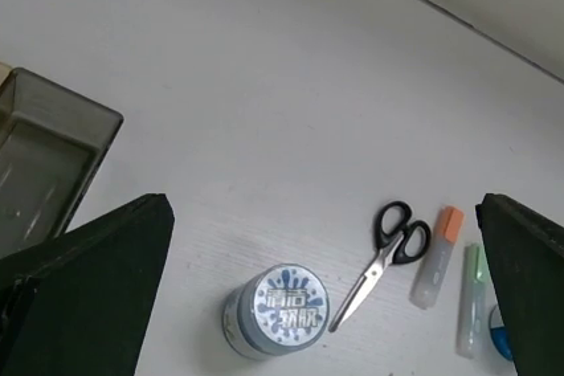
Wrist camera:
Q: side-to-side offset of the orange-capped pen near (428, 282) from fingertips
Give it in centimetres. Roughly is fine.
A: right by 9
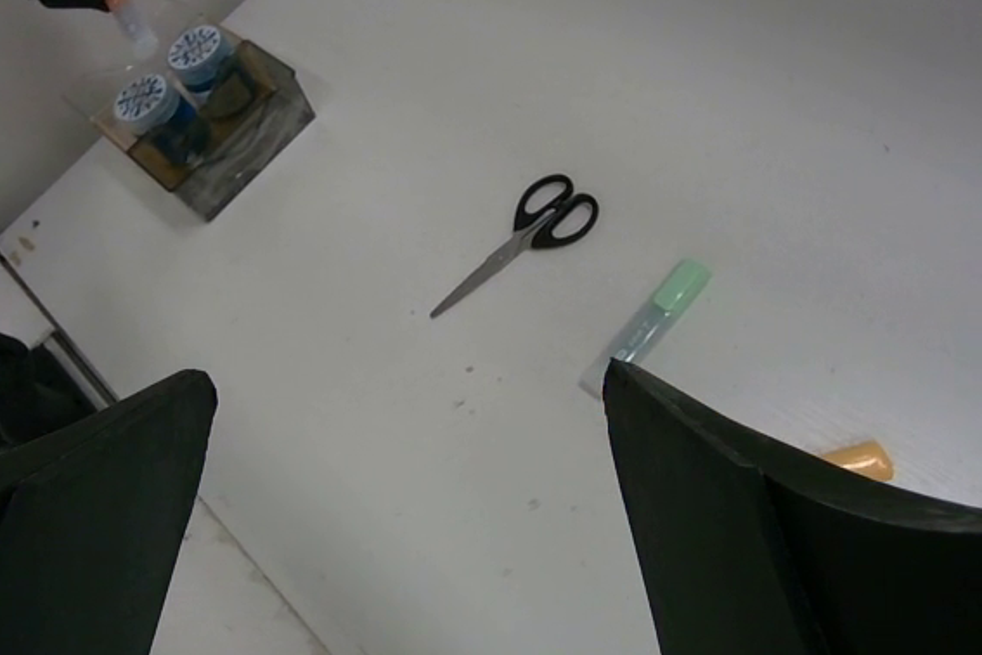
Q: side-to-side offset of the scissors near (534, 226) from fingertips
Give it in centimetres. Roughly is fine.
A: right by 9
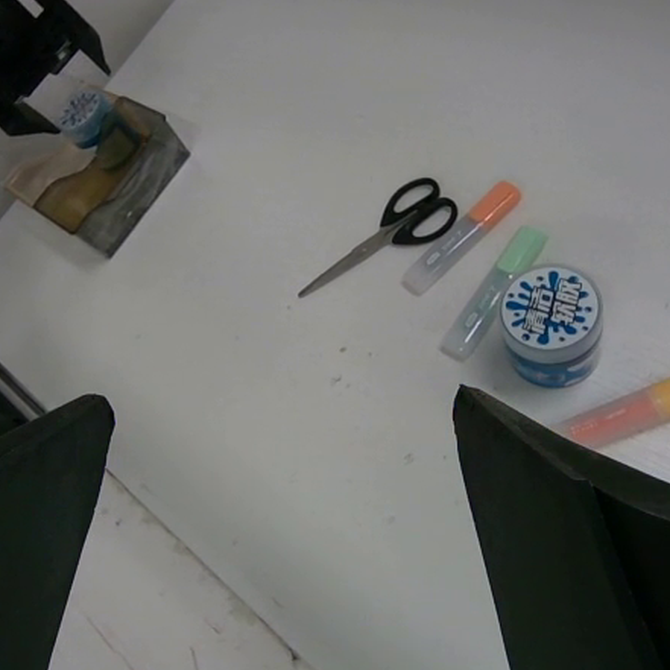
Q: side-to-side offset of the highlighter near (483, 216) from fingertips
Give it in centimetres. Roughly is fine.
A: right by 15
